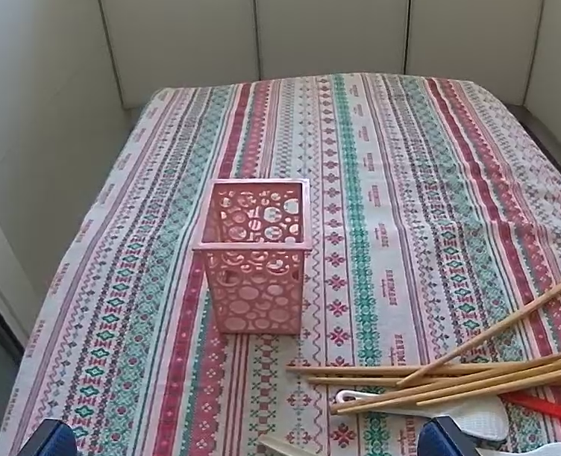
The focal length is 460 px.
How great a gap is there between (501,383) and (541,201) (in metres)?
0.292

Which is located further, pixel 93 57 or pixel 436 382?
pixel 93 57

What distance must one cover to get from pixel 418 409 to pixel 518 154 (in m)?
0.439

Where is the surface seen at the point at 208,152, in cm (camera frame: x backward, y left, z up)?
(-58.6, 9.2, 9.9)

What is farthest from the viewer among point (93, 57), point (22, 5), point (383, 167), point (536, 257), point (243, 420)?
point (93, 57)

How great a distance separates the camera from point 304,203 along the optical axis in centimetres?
32.9

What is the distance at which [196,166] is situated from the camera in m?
0.564

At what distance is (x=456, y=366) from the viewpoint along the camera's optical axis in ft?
1.085

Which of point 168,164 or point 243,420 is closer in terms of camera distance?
point 243,420

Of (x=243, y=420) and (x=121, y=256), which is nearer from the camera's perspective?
(x=243, y=420)

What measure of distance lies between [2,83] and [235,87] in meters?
0.396

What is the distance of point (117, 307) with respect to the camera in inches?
15.14

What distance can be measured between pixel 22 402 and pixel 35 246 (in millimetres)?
516

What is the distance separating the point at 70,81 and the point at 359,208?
76.1 centimetres

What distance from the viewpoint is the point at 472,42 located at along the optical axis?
3.787 feet

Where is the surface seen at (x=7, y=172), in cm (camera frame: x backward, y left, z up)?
(-66.9, 44.9, 10.8)

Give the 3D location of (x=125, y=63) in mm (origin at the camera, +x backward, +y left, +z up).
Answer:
(-1187, 422, 476)

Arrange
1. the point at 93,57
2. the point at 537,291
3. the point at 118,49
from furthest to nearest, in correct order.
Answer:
the point at 118,49, the point at 93,57, the point at 537,291

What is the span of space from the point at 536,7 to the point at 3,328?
1432 millimetres

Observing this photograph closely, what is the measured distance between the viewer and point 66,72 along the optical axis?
2.929ft

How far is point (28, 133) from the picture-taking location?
0.740 meters

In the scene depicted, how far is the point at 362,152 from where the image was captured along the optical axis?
0.582m

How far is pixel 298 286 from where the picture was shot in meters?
0.324
